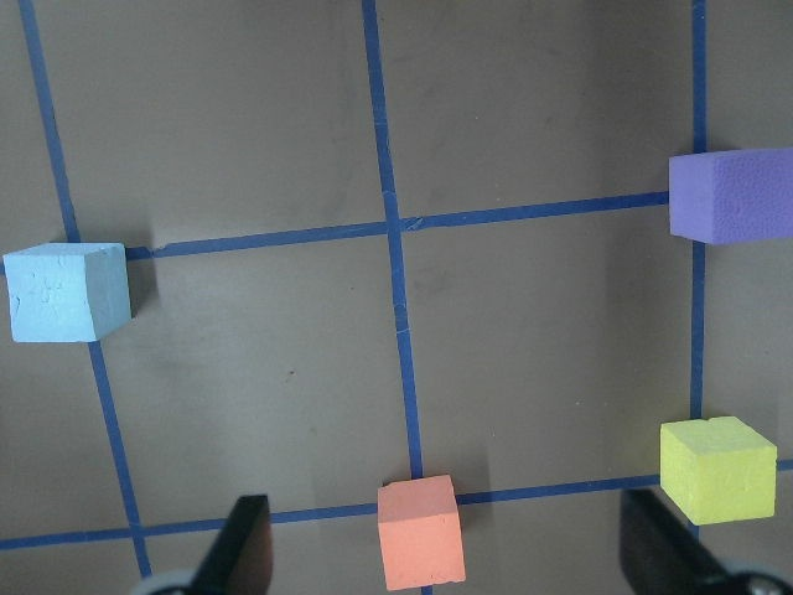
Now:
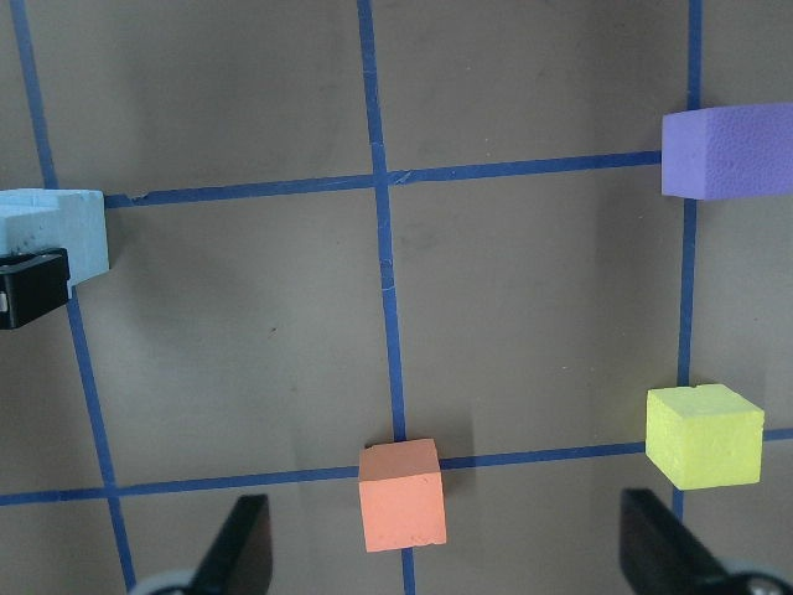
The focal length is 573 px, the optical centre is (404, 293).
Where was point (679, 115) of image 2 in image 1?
[686, 158]
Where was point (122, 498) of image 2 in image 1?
[146, 538]
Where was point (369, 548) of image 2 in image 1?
[390, 586]
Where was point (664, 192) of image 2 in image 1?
[673, 232]
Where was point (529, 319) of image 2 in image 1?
[542, 357]
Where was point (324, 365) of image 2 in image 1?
[341, 406]
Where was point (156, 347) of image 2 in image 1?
[178, 392]
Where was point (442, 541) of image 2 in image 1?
[461, 578]
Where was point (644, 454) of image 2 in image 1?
[659, 486]
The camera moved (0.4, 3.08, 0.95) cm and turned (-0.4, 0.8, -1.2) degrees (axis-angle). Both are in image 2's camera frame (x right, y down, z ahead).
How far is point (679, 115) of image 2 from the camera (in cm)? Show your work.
Same point in image 1: (686, 158)
Lens distortion: small
Corrected for the turn = (686, 158) rotated by (0.4, -0.8, 1.2) degrees = (679, 161)
Parallax in y = 161 - 115 = 46 px
Pixels from centre = 161 - 293 = -132 px
Depth = (focal length × move down - pixels from centre × move ahead) / parallax = (573 × 3.08 - (-132) × 0.95) / 46 = (1764.84 - (-125.4)) / 46 = 1890.24 / 46 = 41.1 cm
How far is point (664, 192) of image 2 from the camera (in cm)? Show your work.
Same point in image 1: (673, 232)
Lens distortion: small
Corrected for the turn = (673, 232) rotated by (0.4, -0.8, 1.2) degrees = (665, 234)
Parallax in y = 234 - 192 = 42 px
Pixels from centre = 234 - 293 = -59 px
Depth = (focal length × move down - pixels from centre × move ahead) / parallax = (573 × 3.08 - (-59) × 0.95) / 42 = (1764.84 - (-56.05)) / 42 = 1820.89 / 42 = 43.4 cm
